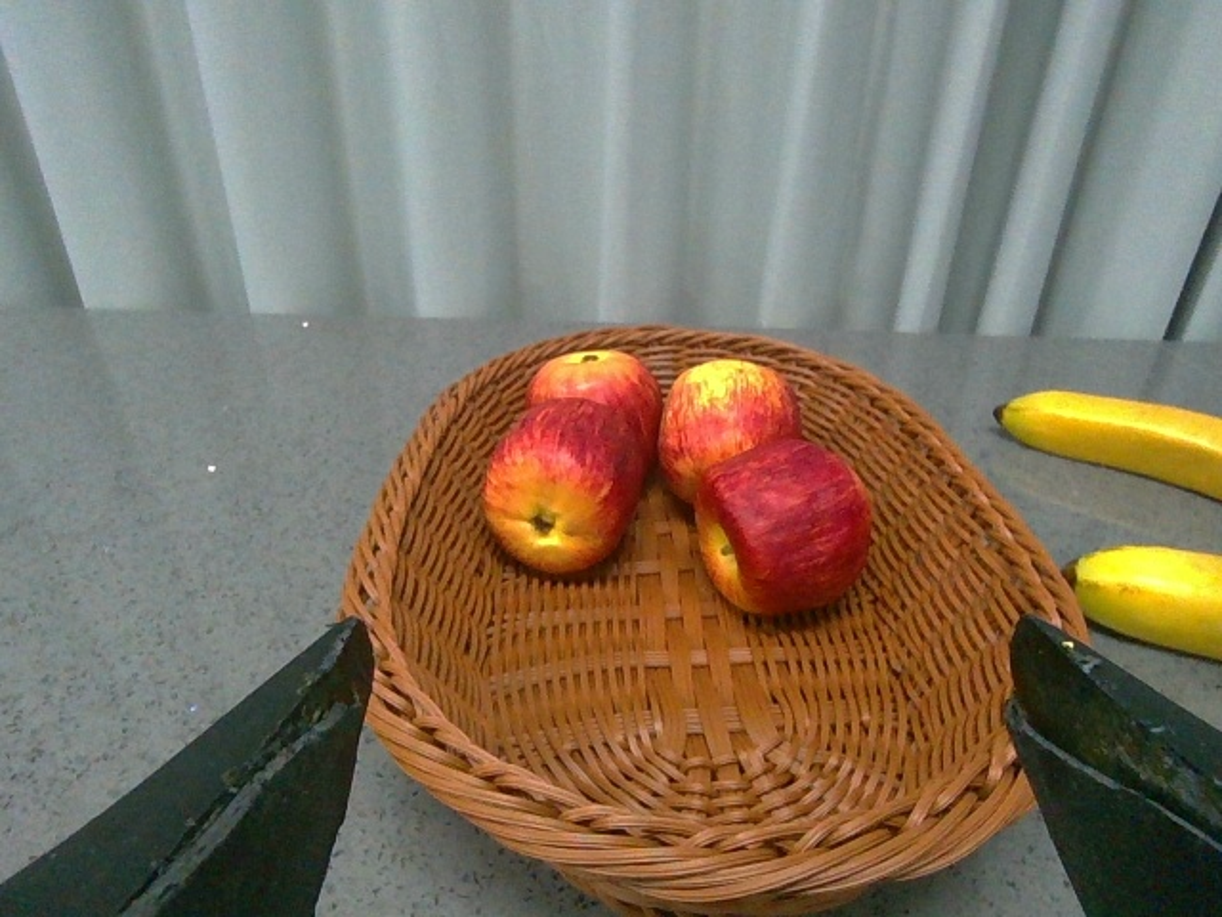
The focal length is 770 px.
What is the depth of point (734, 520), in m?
0.288
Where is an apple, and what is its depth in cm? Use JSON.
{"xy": [783, 507], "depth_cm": 28.4}
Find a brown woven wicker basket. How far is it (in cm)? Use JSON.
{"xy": [697, 755], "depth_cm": 25.7}
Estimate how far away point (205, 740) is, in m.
0.076
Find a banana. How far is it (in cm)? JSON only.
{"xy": [1169, 444], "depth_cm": 43.1}
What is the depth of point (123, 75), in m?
0.597
